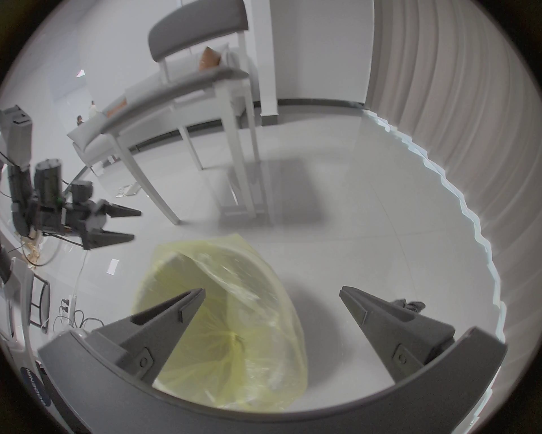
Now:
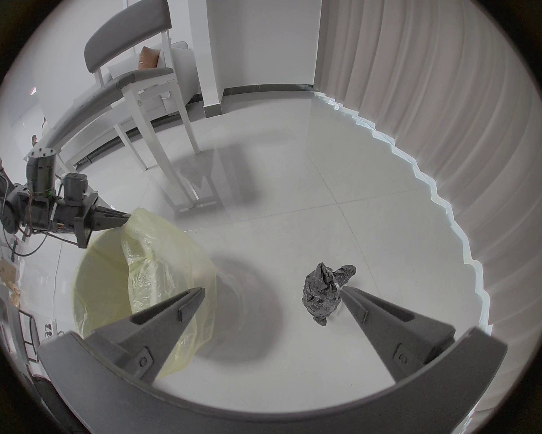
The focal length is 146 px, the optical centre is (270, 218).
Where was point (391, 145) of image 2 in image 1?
[441, 176]
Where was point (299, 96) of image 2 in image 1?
[350, 113]
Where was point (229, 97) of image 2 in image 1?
[282, 107]
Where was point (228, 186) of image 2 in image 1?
[292, 202]
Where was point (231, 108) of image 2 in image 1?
[286, 119]
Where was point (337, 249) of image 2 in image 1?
[394, 281]
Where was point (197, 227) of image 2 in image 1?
[260, 240]
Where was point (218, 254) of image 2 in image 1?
[282, 272]
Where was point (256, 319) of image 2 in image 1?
[314, 341]
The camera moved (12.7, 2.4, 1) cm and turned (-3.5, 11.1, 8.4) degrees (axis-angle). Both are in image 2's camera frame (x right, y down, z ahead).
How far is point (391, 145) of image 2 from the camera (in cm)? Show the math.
In image 1: (441, 176)
Lens distortion: too large to triangulate
Depth by eye: about 77.2 cm
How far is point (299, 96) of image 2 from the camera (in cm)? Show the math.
In image 1: (350, 113)
Lens distortion: too large to triangulate
Depth by eye: about 135.4 cm
